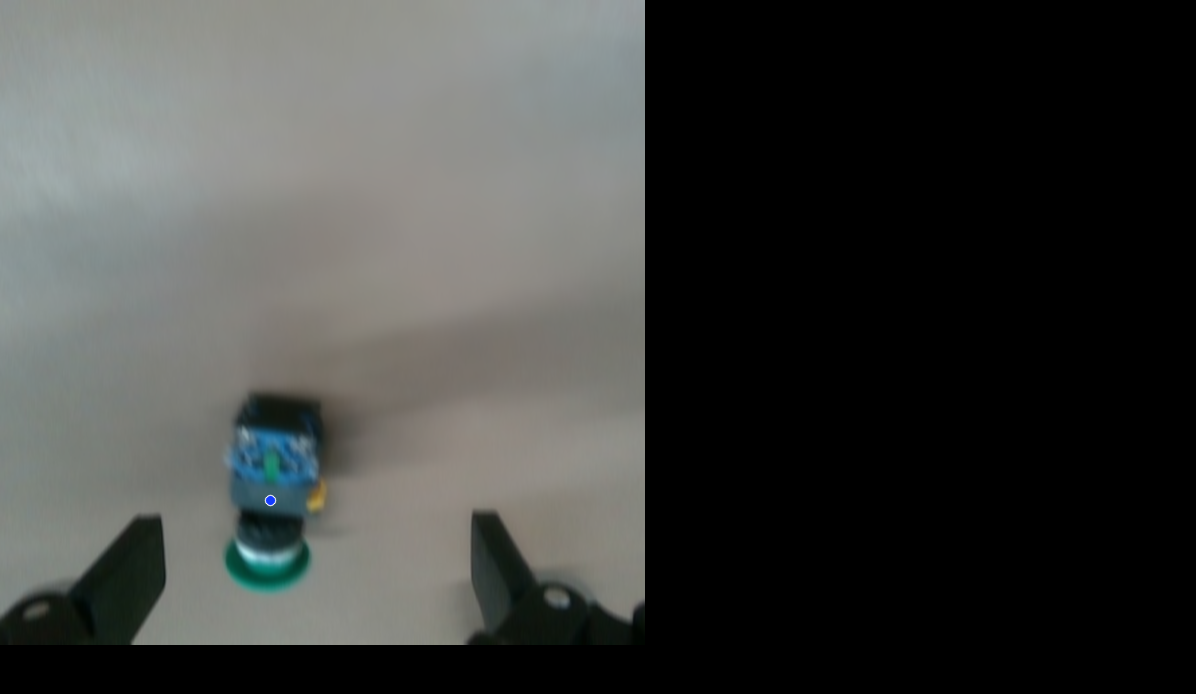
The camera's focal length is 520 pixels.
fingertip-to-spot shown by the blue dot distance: 51mm
